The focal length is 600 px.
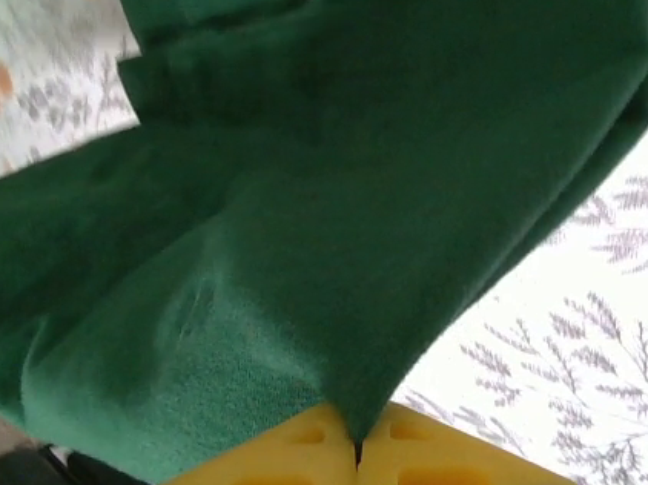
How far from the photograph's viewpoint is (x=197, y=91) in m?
0.301

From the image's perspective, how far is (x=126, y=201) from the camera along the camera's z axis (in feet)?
0.826

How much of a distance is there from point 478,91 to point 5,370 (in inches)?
7.21

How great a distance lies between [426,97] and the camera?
0.215 metres

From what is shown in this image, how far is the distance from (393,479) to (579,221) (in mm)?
171

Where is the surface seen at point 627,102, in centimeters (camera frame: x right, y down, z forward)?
(8.7, -4.0, 16.5)

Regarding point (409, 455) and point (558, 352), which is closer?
point (409, 455)

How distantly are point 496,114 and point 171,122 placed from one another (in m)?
0.189

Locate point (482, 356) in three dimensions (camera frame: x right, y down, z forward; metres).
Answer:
(0.071, 0.051, 0.268)

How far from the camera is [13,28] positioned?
17.15 inches

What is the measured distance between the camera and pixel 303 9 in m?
0.250

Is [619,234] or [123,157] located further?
[123,157]

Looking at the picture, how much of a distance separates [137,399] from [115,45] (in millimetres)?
273

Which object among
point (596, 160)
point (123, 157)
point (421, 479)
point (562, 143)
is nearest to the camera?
point (421, 479)

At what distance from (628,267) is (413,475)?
0.169 meters

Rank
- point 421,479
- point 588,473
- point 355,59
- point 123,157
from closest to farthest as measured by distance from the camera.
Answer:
point 421,479
point 355,59
point 588,473
point 123,157

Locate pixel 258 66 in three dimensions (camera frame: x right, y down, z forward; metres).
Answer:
(-0.030, -0.080, 0.270)

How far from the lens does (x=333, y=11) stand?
0.781ft

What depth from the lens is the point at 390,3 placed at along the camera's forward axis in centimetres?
22.1

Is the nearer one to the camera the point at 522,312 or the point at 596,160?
the point at 596,160

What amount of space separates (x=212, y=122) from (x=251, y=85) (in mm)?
33

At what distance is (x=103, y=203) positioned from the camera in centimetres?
25.0

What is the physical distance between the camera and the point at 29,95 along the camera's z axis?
1.500 feet
